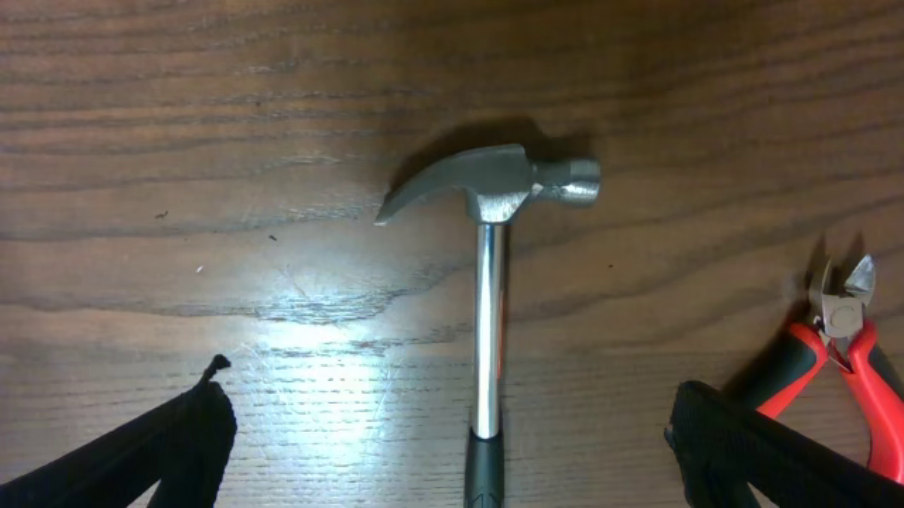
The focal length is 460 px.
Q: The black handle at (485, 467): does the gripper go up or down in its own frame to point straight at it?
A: down
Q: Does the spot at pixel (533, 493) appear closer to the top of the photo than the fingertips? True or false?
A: False.
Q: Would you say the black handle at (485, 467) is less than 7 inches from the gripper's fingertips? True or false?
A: True.
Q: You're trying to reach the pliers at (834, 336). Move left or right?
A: right
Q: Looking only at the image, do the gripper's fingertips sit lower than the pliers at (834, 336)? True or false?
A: True.
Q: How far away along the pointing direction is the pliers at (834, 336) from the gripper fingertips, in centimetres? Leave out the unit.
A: 5.6
